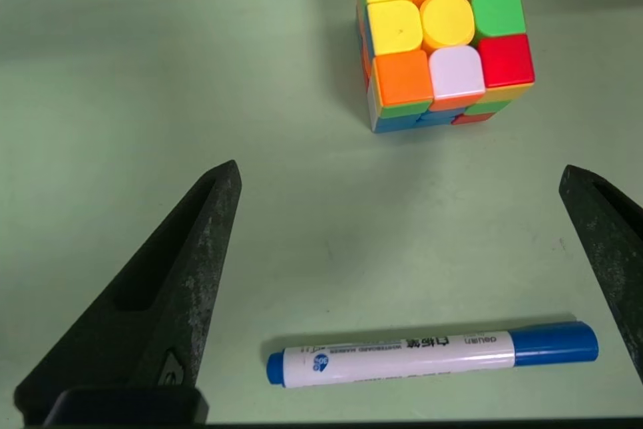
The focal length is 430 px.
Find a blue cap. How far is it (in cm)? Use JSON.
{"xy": [561, 343], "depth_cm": 18.8}
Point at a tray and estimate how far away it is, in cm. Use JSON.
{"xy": [144, 66], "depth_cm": 20.0}
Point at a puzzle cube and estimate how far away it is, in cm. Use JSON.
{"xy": [440, 13], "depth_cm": 15.0}
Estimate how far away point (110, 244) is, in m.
0.194
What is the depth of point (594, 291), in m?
0.205
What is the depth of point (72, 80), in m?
0.198
